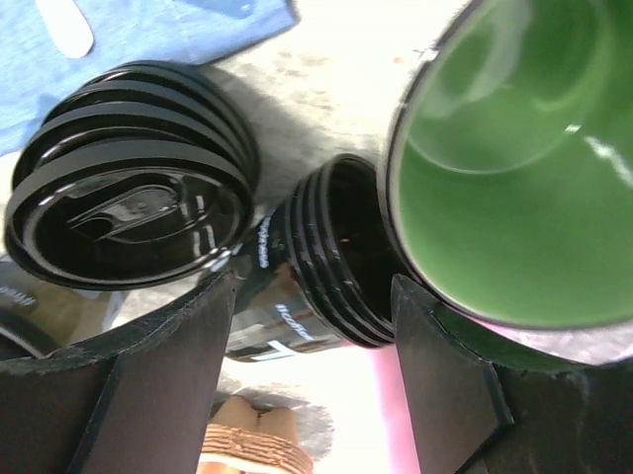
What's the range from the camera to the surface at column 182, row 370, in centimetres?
That's 10 centimetres.

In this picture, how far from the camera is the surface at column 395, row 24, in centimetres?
It's about 17 centimetres away.

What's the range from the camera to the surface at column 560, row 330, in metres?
Close to 0.11 metres.

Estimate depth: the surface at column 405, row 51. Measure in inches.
7 inches from the camera.

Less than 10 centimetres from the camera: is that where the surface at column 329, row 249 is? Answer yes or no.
No

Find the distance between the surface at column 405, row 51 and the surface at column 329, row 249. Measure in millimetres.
~99 millimetres

